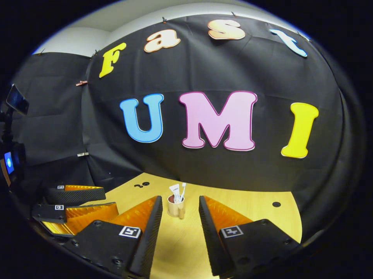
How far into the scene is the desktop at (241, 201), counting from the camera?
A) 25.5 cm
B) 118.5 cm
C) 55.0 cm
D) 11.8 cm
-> C) 55.0 cm
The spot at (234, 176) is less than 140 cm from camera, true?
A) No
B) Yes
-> B) Yes
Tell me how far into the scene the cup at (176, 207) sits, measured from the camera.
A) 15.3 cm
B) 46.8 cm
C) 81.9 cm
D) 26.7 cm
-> B) 46.8 cm
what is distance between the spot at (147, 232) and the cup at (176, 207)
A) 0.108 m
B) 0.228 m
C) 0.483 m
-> C) 0.483 m
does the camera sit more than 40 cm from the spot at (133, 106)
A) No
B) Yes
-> B) Yes
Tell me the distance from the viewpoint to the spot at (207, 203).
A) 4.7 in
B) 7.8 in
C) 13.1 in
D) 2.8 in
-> A) 4.7 in
